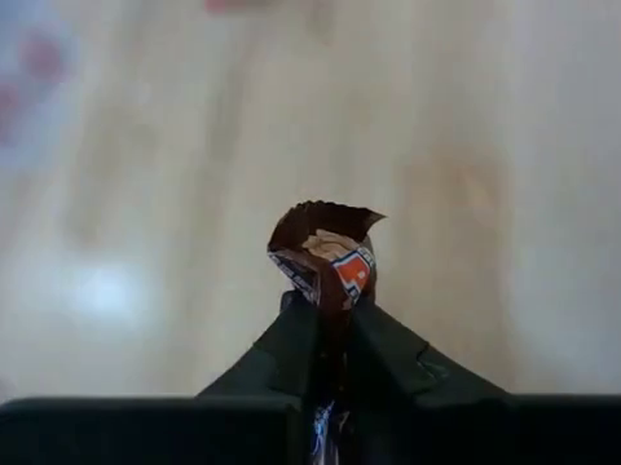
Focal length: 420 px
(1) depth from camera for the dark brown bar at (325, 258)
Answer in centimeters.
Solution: 10.2 cm.
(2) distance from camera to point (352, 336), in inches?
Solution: 3.3 in.
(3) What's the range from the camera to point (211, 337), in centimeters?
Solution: 19.6 cm.
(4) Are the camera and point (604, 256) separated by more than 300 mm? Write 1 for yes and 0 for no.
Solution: 0
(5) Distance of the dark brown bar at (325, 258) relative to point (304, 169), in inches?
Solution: 4.3 in.
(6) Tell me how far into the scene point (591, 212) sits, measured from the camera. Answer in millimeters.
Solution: 153 mm.
